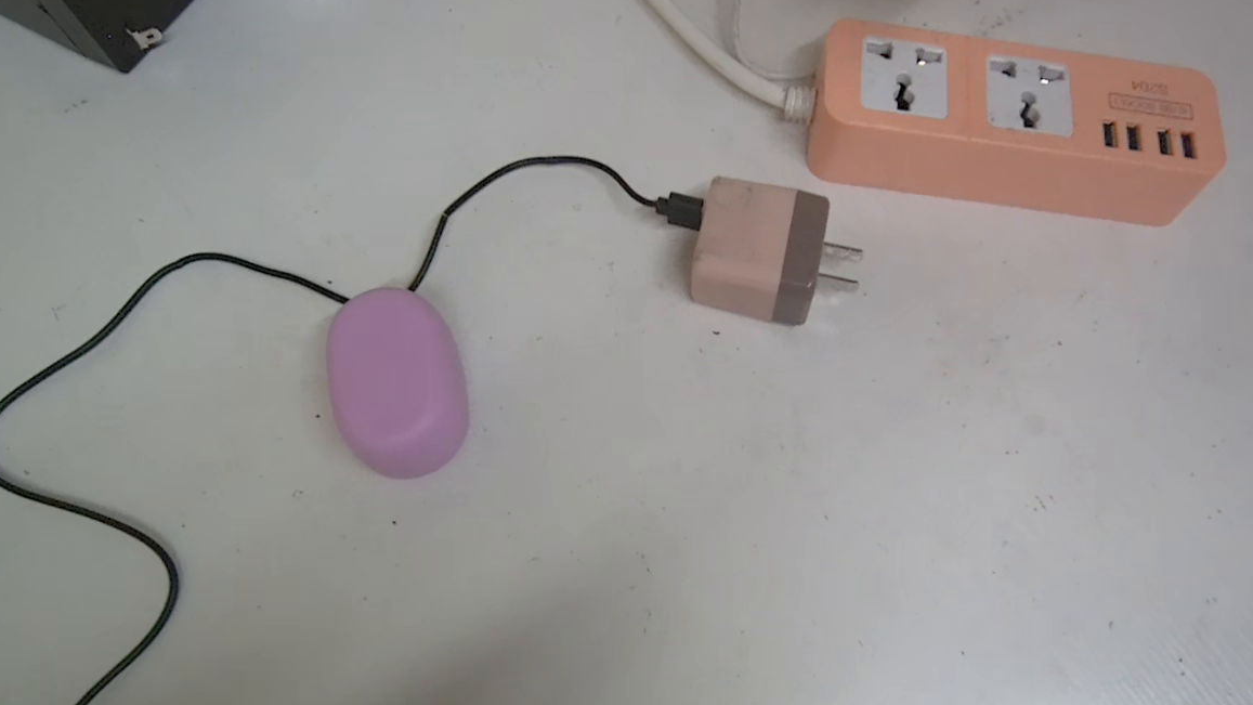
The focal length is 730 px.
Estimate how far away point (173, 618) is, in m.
0.230
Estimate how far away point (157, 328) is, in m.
0.259
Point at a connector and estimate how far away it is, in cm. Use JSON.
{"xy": [762, 249], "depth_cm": 25.7}
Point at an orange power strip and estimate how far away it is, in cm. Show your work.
Location: (965, 118)
Edge pixels: (819, 97), (1225, 154)
Size in pixels = √((1225 - 819)² + (154 - 97)²) = 410 px
Actual size ≈ 15.7 cm
Depth = focal length × actual size / size in pixels = 730 × 15.7 / 410 = 28.0 cm
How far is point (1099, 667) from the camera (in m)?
0.246
